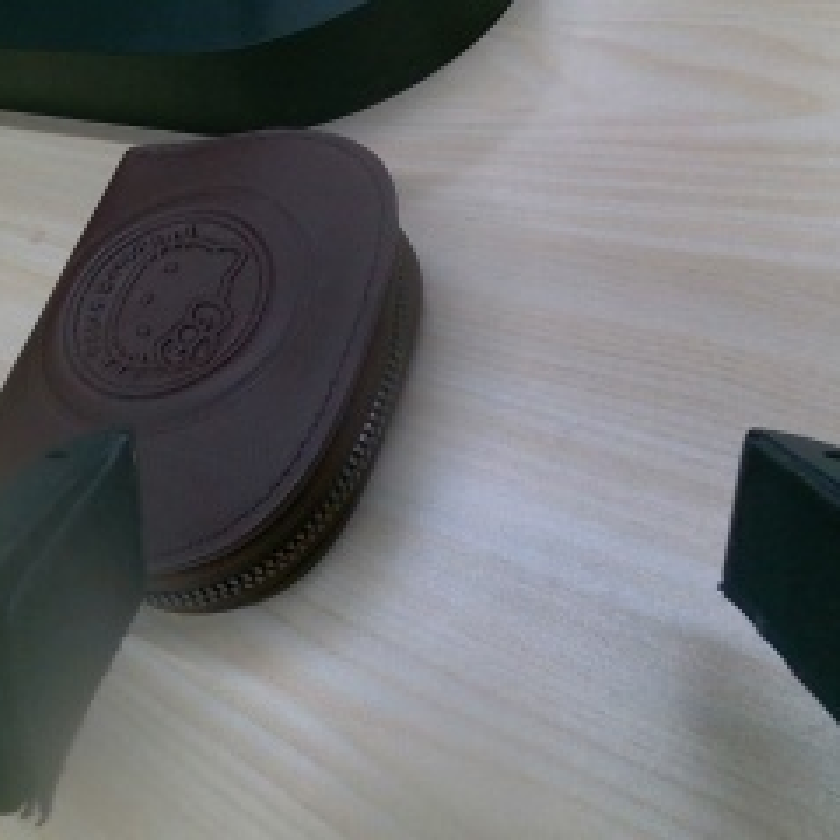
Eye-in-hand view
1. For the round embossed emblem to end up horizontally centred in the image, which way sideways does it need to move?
Right.
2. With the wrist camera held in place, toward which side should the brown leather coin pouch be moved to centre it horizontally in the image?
Right.
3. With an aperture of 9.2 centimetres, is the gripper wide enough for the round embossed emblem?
Yes.
